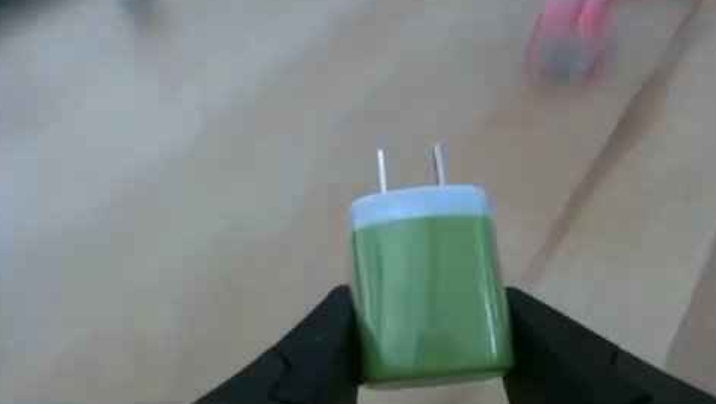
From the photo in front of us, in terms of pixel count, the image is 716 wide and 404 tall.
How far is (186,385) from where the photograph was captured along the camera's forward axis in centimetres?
15.9

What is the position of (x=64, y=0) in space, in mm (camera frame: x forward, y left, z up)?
(436, 253, 173)

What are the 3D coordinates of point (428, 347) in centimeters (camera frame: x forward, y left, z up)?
(8.1, -1.2, -2.4)

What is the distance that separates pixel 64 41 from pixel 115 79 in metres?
0.099

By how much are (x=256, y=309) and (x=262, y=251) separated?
0.026 metres

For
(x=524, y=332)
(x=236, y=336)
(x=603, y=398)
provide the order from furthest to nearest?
(x=236, y=336), (x=524, y=332), (x=603, y=398)

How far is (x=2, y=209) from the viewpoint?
250 millimetres

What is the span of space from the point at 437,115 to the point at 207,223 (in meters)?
0.110

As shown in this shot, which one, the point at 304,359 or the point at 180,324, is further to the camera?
the point at 180,324

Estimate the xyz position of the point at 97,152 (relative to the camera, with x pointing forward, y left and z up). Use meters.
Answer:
(0.265, 0.138, 0.026)

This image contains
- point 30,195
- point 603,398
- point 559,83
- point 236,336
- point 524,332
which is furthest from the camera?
point 30,195

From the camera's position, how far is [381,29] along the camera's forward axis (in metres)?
0.280

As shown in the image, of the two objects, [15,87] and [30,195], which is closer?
[30,195]

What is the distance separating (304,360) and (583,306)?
0.107 meters

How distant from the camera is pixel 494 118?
20.9 cm

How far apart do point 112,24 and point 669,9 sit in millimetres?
366

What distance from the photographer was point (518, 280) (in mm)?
156

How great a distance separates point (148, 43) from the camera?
0.340 meters

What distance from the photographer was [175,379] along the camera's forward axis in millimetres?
162

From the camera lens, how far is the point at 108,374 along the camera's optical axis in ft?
0.556

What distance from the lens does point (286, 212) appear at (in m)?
0.202

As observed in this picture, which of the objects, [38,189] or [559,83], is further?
[38,189]

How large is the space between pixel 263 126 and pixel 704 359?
0.658 ft
